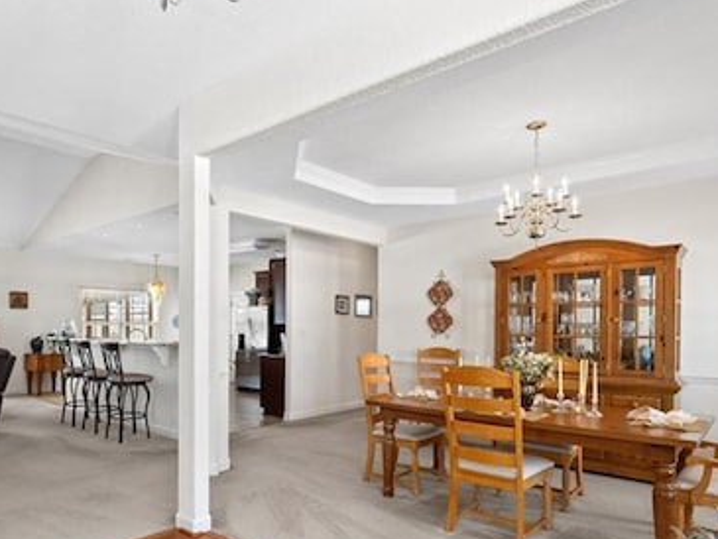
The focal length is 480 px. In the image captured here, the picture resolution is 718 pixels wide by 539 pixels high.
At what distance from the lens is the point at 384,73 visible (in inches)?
87.6

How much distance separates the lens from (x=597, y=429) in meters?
2.81

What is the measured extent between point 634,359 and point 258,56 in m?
3.97

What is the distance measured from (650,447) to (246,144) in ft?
8.87

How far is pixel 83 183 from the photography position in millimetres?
6403

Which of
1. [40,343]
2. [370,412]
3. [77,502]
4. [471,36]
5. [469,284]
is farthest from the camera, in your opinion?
[40,343]

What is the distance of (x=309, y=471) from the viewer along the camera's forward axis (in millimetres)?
3989

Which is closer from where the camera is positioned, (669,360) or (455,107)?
(455,107)

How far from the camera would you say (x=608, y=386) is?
4.54 meters

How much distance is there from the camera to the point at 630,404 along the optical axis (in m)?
4.25

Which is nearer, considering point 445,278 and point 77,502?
point 77,502

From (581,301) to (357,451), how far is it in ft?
8.21

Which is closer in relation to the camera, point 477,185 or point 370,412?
point 370,412

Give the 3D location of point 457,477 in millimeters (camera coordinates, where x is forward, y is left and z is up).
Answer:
(2945, -568, -1265)

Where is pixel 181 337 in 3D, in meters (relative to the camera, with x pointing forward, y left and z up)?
(2.89, 1.14, -0.43)

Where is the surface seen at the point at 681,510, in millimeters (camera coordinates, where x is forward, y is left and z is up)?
(2870, -1722, -1340)

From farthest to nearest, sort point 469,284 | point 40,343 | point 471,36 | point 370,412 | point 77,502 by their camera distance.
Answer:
point 40,343 → point 469,284 → point 370,412 → point 77,502 → point 471,36

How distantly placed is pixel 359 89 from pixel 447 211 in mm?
3760

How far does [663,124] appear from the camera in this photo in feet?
13.4

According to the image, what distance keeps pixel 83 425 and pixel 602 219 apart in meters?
6.12

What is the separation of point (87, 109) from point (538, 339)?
431 cm

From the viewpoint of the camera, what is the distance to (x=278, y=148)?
3.63m

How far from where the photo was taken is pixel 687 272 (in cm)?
488
